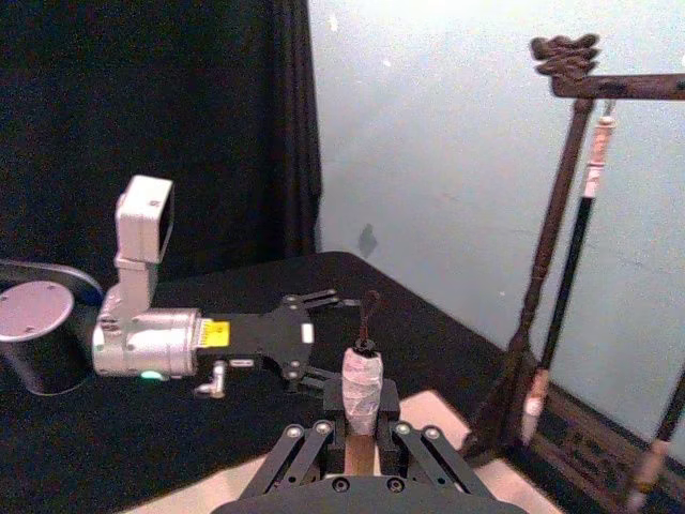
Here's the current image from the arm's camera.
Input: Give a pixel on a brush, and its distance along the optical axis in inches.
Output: (363,383), 5.3 inches
